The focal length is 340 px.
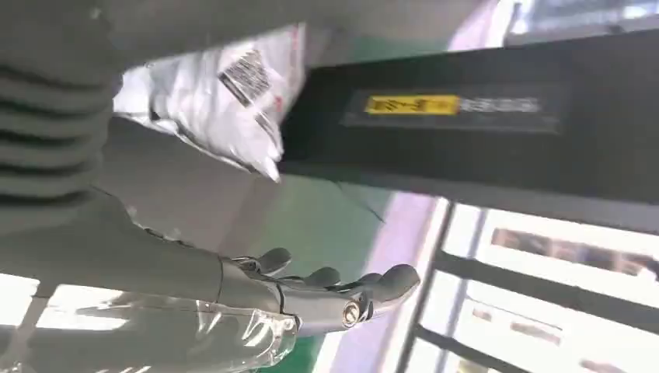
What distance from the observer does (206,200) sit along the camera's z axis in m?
0.344

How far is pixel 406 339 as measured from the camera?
7.130 ft

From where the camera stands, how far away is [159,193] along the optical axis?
1.003 feet

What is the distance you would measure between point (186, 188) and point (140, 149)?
5.6 centimetres

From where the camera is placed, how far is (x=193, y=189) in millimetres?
331

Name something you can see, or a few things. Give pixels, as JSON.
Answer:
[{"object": "parcel", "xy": [210, 93]}]

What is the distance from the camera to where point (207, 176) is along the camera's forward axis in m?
0.342

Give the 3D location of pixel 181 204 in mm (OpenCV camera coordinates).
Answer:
(-143, 15, 323)

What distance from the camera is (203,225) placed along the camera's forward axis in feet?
1.126

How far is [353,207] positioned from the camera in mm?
596

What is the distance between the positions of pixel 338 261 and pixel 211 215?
283 mm

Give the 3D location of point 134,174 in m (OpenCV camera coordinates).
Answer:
(-0.168, -0.012, 0.288)

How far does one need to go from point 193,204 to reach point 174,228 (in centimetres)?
2.8

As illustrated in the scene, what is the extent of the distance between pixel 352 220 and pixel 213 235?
11.49 inches

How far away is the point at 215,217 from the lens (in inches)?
13.93
